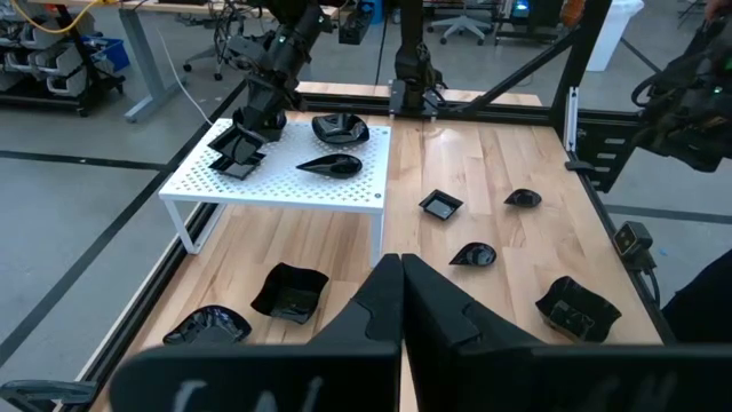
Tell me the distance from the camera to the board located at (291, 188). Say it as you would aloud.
Fifty-two centimetres.
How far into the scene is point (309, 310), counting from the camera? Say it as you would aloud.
Fifty centimetres.
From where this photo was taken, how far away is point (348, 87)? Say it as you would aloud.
One hundred seven centimetres.
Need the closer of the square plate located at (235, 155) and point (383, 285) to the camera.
Point (383, 285).
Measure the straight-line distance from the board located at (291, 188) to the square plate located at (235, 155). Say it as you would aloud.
Ten centimetres.
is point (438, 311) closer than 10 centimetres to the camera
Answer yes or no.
Yes.
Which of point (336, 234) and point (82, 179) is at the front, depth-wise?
Point (336, 234).
